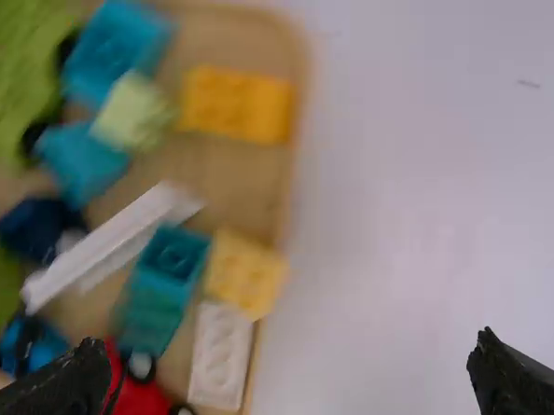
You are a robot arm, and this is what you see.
**Question:** Whether the light yellow block @ (245, 272) is to the gripper's right. Reply YES or NO.
**Answer:** NO

**Question:** From the wrist camera view, how far is the orange block @ (236, 104) from the fingertips? Reply in plain English.
**Answer:** 139 mm, roughly.

**Question:** How far forward along the tool axis does the teal block @ (174, 253) sit relative to the gripper's fingertips? Reply in plain English.
**Answer:** 107 mm more.

**Question:** if the hand moves 50 mm straight ahead, does it still fall short of the light yellow block @ (245, 272)
Reply YES or NO.
**Answer:** YES

**Question:** What's the approach distance from the fingertips to the white block @ (221, 354)? Reply in plain English.
**Answer:** Close to 92 mm.

